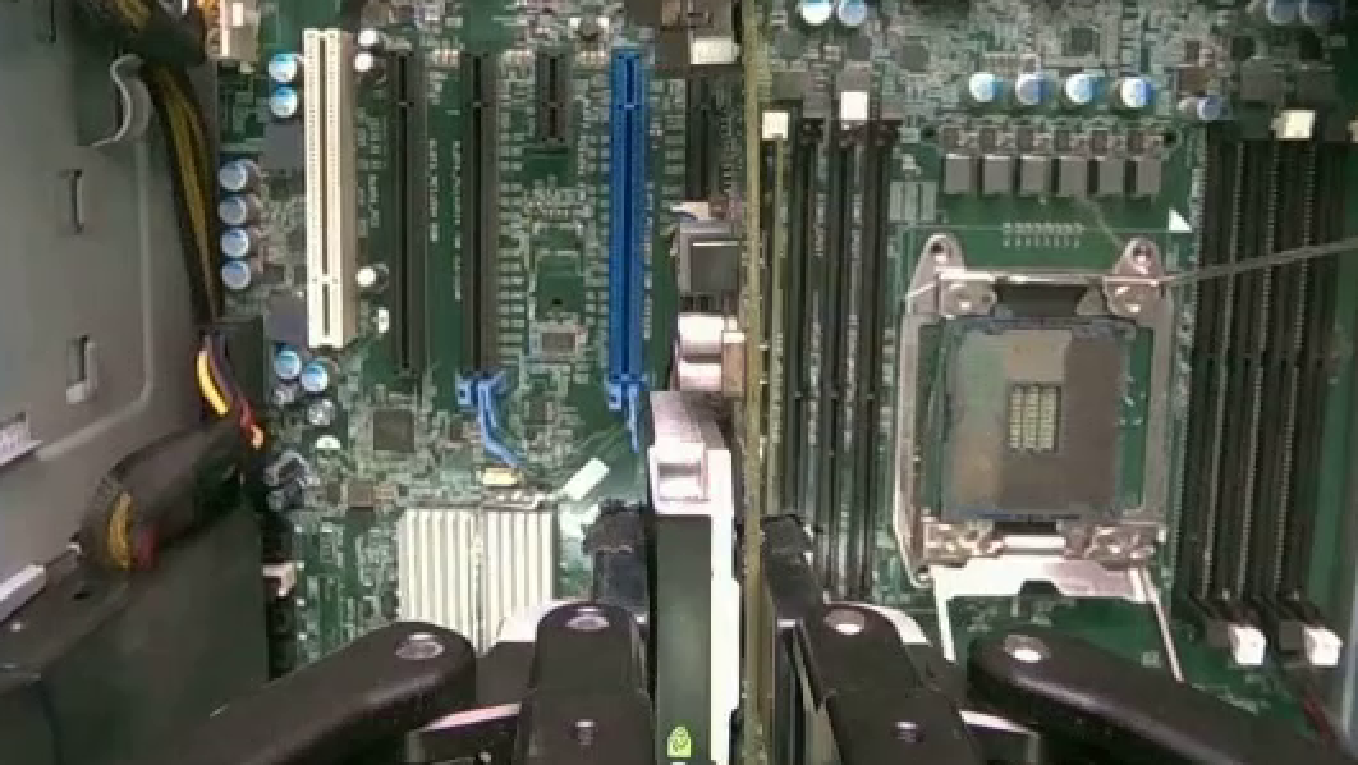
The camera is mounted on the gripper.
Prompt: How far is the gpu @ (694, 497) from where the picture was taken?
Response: Close to 13.6 cm.

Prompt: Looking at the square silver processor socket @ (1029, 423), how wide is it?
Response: Something like 7.7 cm.

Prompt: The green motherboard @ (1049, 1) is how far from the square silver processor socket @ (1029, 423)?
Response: It comes to 11.8 cm.

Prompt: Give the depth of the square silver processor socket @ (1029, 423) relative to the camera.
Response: It's about 28.5 cm away.

